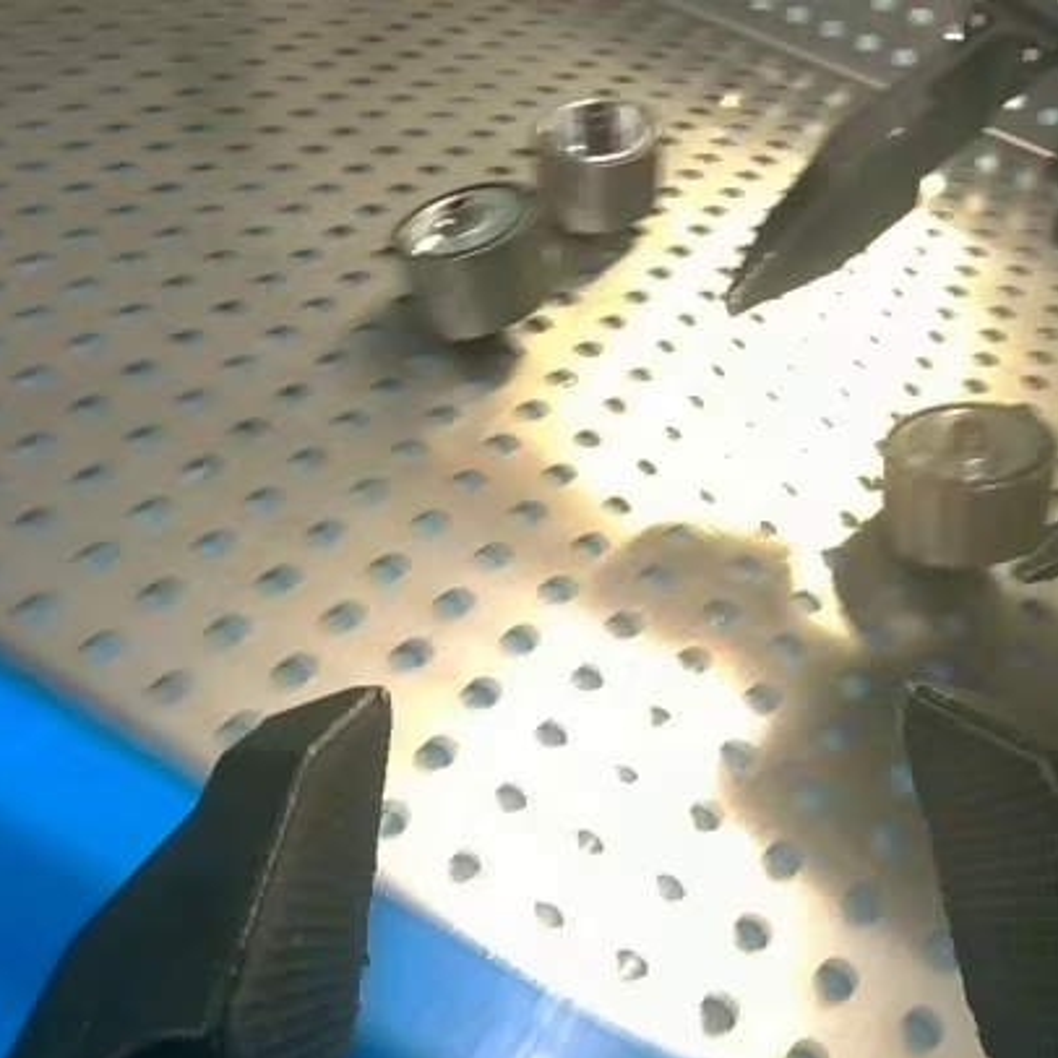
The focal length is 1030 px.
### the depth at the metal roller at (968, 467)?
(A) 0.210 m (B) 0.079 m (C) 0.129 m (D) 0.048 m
(A)

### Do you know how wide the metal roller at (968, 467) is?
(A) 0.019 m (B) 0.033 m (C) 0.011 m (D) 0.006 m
(B)

